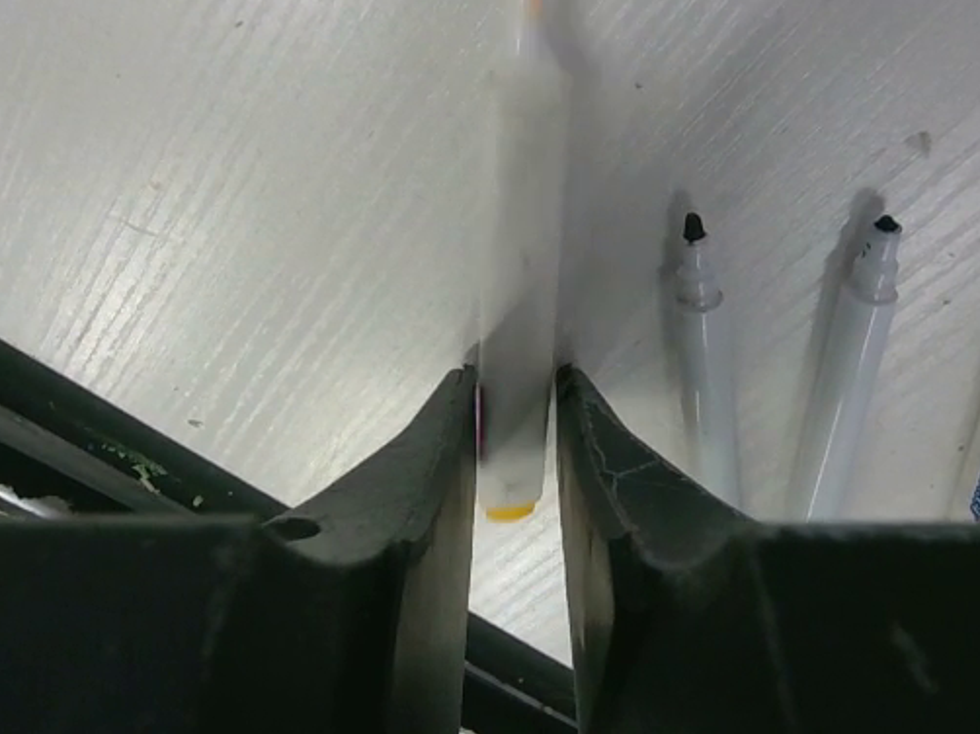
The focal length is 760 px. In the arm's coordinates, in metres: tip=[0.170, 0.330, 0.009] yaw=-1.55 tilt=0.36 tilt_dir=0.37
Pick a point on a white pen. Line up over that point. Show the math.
White pen: pixel (854, 346)
Where the gripper would land: (517, 377)
Offset right in the image ≈ 0.059 m
Offset up in the image ≈ 0.016 m
Image right, in the arm's axes = (cos(yaw), sin(yaw)) = (cos(-1.55), sin(-1.55)) = (0.021, -1.000)
Image up, in the arm's axes = (-sin(yaw), cos(yaw)) = (1.000, 0.021)
Move = offset right · image right + offset up · image up = 0.059 · (0.021, -1.000) + 0.016 · (1.000, 0.021) = (0.017, -0.059) m
Target = tip + move = (0.170, 0.330) + (0.017, -0.059) = (0.187, 0.271) m
Length of the move = √(0.017² + (-0.059)²) = 0.061 m
Lined up to begin with (within 0.02 m)? 0.061 ≥ 0.02, so no
